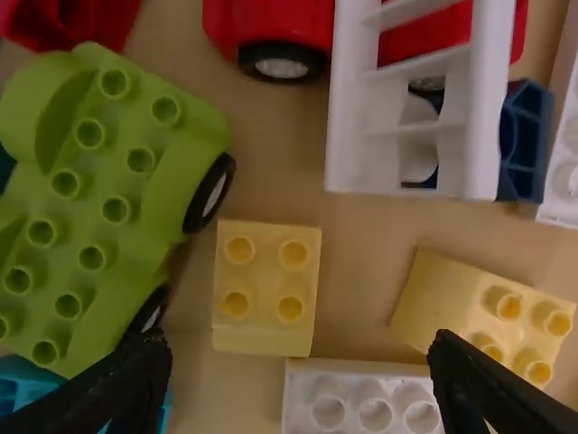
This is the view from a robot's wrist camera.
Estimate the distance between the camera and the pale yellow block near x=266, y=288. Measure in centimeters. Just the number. 10.8
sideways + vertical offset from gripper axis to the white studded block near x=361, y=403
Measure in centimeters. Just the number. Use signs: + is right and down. (2.1, 3.5)
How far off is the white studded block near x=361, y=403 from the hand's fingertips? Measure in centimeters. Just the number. 4.2
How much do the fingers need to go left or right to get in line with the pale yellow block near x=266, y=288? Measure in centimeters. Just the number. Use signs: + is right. -1.0
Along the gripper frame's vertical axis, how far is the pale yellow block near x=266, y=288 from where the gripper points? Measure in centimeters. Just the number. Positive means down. -0.6
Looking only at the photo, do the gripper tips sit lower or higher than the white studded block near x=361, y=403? higher
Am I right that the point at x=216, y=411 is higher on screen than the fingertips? no
